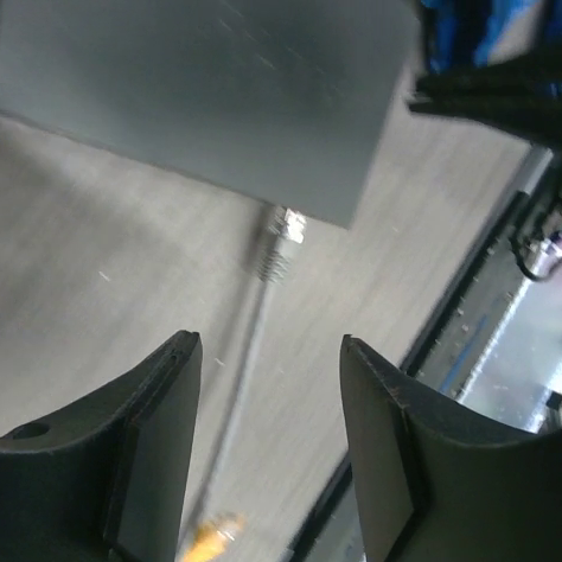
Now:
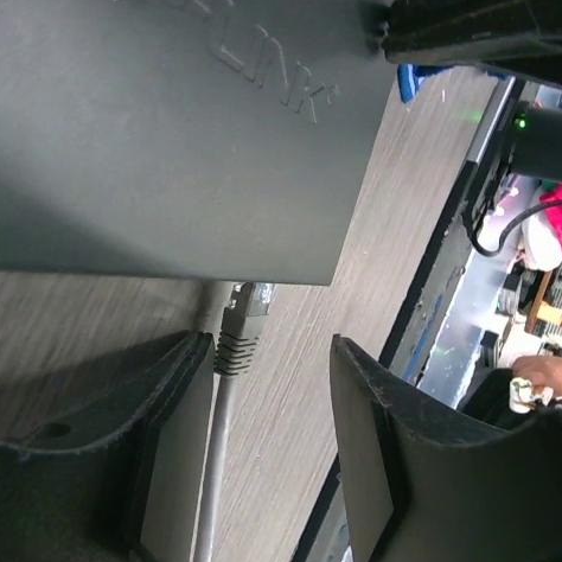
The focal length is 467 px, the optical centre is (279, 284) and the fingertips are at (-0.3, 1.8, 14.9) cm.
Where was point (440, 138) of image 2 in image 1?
[478, 150]
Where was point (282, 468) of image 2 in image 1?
[304, 403]
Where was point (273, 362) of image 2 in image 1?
[299, 296]
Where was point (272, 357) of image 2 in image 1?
[299, 293]
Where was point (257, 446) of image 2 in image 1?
[281, 361]
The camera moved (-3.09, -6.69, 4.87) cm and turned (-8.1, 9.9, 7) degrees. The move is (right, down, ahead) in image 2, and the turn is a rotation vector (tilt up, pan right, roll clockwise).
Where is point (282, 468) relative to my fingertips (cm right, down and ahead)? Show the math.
Same point in image 1: (304, 403)
Lens distortion: small
Corrected for the turn = (304, 403) rotated by (8.1, -9.9, -7) degrees = (234, 336)
Disparity in y = 336 - 468 = -132 px
Pixels from centre = 336 - 284 = 52 px
Depth = (focal length * move down - pixels from centre * move ahead) / disparity = (467 * (-6.69) - 52 * 4.87) / (-132) = (-3124.23 - 253.24) / (-132) = -3377.47 / (-132) = 25.6 cm
Right of the camera = (x - centre x) * depth / focal length = (282 - 279) * 25.6 / 467 = 0.2 cm
Down from the camera = (y - centre y) * depth / focal length = (468 - 284) * 25.6 / 467 = 10.1 cm
Offset = (right, down, depth) - fingertips = (0.2, 10.1, 25.6) - (-0.3, 1.8, 14.9) = (0.5, 8.3, 10.7) cm
Would closing now pinch that exact spot? no
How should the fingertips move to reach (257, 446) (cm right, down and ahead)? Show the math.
Same point in image 1: (281, 361)
Lens distortion: small
Corrected for the turn = (281, 361) rotated by (8.1, -9.9, -7) degrees = (206, 299)
Disparity in y = 299 - 446 = -147 px
Pixels from centre = 299 - 284 = 15 px
Depth = (focal length * move down - pixels from centre * move ahead) / disparity = (467 * (-6.69) - 15 * 4.87) / (-147) = (-3124.23 - 73.05) / (-147) = -3197.28 / (-147) = 21.8 cm
Right of the camera = (x - centre x) * depth / focal length = (257 - 279) * 21.8 / 467 = -1.0 cm
Down from the camera = (y - centre y) * depth / focal length = (446 - 284) * 21.8 / 467 = 7.6 cm
Offset = (right, down, depth) - fingertips = (-1.0, 7.6, 21.8) - (-0.3, 1.8, 14.9) = (-0.7, 5.8, 6.9) cm
Would closing now pinch that exact spot? no
